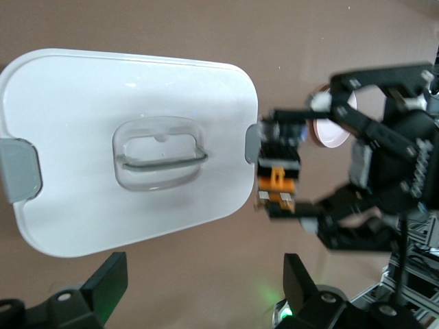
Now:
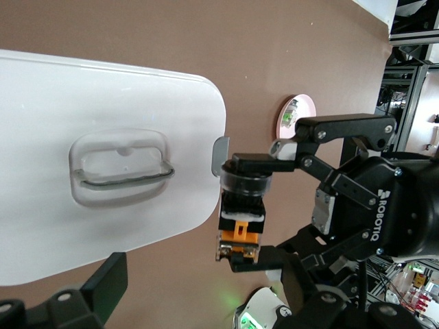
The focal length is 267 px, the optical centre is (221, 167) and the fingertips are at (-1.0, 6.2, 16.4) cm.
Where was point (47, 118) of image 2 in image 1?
[93, 107]
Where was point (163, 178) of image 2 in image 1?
[197, 162]
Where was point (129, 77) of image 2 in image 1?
[166, 67]
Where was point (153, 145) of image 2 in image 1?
[187, 132]
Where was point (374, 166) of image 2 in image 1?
[412, 116]
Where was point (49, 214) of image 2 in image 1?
[96, 195]
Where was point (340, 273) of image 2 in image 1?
[380, 233]
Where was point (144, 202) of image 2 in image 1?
[181, 186]
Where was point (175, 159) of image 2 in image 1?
[208, 145]
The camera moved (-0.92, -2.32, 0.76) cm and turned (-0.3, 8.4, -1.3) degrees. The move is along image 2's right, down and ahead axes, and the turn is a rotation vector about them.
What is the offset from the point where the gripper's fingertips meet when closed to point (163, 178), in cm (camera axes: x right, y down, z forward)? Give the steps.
In image 1: (197, 162)
Lens distortion: small
Corrected for the turn = (197, 162) rotated by (0.3, -8.4, 1.3) degrees = (157, 159)
Shift in y = 159 - 178 = -19 px
Pixels from centre = 159 - 167 = -8 px
Depth = (focal length × move down - pixels from centre × move ahead) / shift = (267 × (-2.32) - (-8) × 0.76) / (-19) = (-619.44 - (-6.08)) / (-19) = -613.36 / (-19) = 32.3 cm
Right of the camera = (x - centre x) × depth / focal length = (163 - 221) × 32.3 / 267 = -7.0 cm
Down from the camera = (y - centre y) × depth / focal length = (178 - 167) × 32.3 / 267 = 1.3 cm
From the fingertips = (right, down, depth) - fingertips = (-7.0, 1.3, 32.3) - (-1.0, 6.2, 16.4) = (-6.0, -4.9, 15.9) cm
Would closing now pinch that exact spot? no
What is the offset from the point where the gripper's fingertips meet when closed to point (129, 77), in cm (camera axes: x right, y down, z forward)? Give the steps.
In image 1: (166, 67)
Lens distortion: small
Corrected for the turn = (166, 67) rotated by (0.3, -8.4, 1.3) degrees = (126, 59)
Shift in y = 59 - 77 = -18 px
Pixels from centre = 59 - 167 = -108 px
Depth = (focal length × move down - pixels from centre × move ahead) / shift = (267 × (-2.32) - (-108) × 0.76) / (-18) = (-619.44 - (-82.08)) / (-18) = -537.36 / (-18) = 29.9 cm
Right of the camera ≈ -10.3 cm
Down from the camera ≈ -10.2 cm
From the fingertips = (right, down, depth) - fingertips = (-10.3, -10.2, 29.9) - (-1.0, 6.2, 16.4) = (-9.3, -16.4, 13.5) cm
Would closing now pinch that exact spot? no
